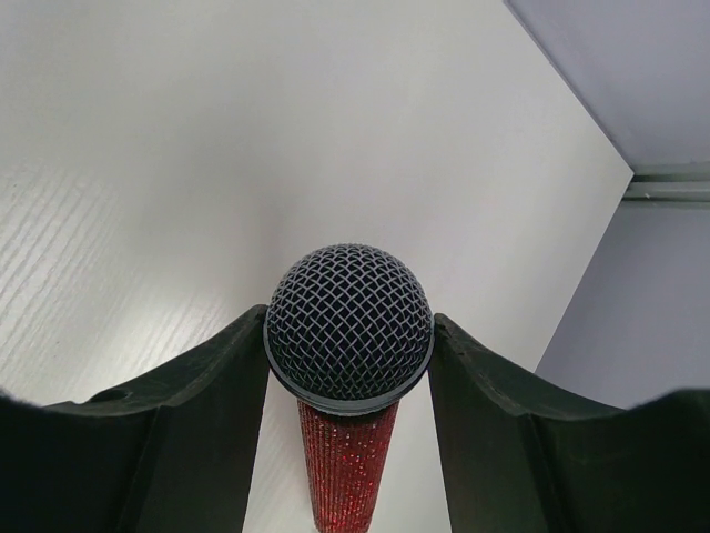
What's the z-distance of the surface at column 610, row 395 from the camera, in inches? A rough figure will do. Answer in a sentence.
Answer:
I'd estimate 14 inches.
does the camera sit more than 7 inches from the surface at column 332, row 24
(Y/N)
Answer:
Y
how far away is the surface at column 133, row 81 from the camera in this shot
(in inches) A rough figure will do. Tell me briefly.
Answer:
Close to 8 inches.
which is deeper the surface at column 305, row 73 or the surface at column 540, row 388
Answer in a sentence.
Answer:
It would be the surface at column 305, row 73.
Checking: how far is the surface at column 474, row 470 from my camera right now, in inches? A rough figure will do. Tell me briefly.
Answer:
3 inches from the camera.
What's the z-distance of the surface at column 298, row 376 from the camera, in inches? A rough figure will do. Tell me briefly.
Answer:
Roughly 5 inches.
